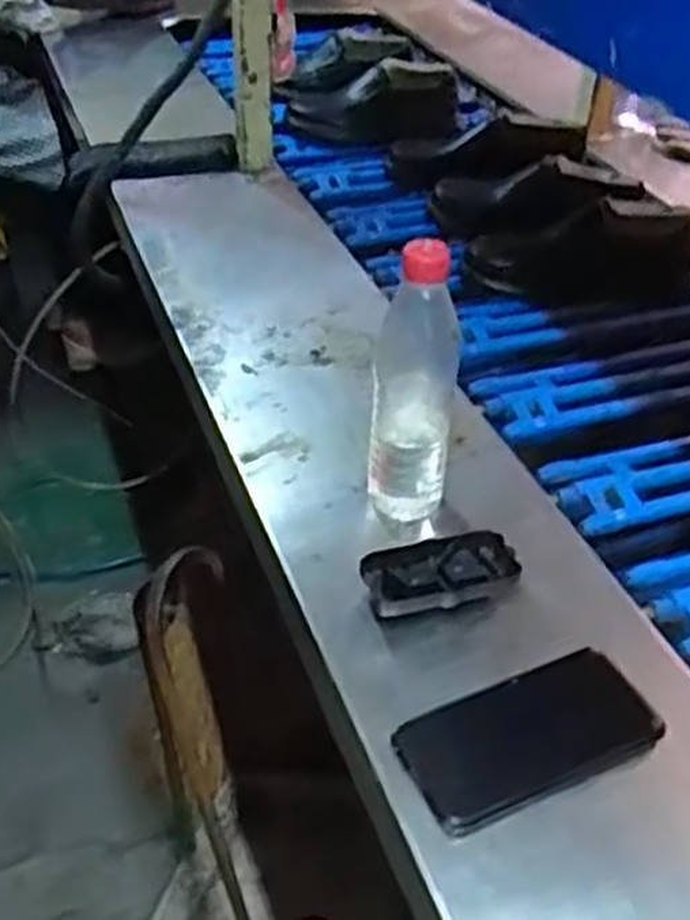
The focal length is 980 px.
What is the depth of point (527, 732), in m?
0.607
